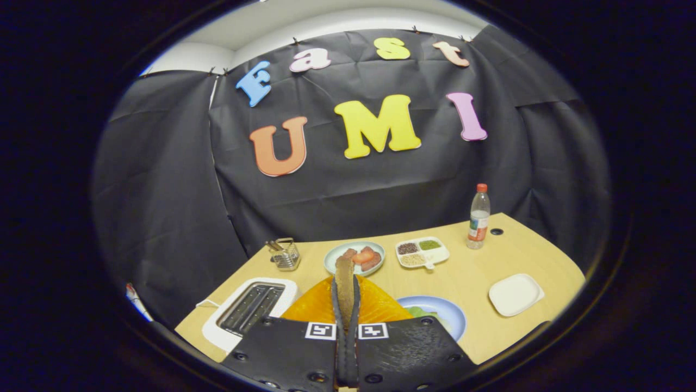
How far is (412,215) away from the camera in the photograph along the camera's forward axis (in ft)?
2.681

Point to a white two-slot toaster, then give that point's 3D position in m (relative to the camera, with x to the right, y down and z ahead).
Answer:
(250,307), at (-0.159, 0.191, 0.181)

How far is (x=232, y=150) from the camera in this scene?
76.4 cm

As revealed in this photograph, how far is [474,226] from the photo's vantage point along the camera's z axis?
1.449 ft

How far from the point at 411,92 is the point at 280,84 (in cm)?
69.7

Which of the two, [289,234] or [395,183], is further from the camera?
[289,234]

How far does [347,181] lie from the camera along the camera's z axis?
32.09 inches

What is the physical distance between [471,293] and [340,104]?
3.143 feet

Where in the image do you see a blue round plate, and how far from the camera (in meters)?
(451, 316), 0.228 meters

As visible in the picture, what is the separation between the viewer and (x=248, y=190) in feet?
2.725

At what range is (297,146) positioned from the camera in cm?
79.5

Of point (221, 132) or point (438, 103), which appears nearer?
point (438, 103)

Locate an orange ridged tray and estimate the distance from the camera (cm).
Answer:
[380, 305], 8.8 cm

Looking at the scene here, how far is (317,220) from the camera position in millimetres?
870

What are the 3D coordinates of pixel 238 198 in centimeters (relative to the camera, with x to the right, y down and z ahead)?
(-65.7, -1.1, 85.4)

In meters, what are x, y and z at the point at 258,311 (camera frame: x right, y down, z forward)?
(-0.140, 0.188, 0.175)

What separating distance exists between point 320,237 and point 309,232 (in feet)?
0.216

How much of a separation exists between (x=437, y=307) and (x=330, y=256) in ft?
1.383

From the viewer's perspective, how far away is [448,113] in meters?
0.656

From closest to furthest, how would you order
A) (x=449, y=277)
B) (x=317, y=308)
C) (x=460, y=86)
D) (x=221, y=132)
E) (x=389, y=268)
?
(x=317, y=308) → (x=449, y=277) → (x=389, y=268) → (x=460, y=86) → (x=221, y=132)

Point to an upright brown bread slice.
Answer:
[343,265]
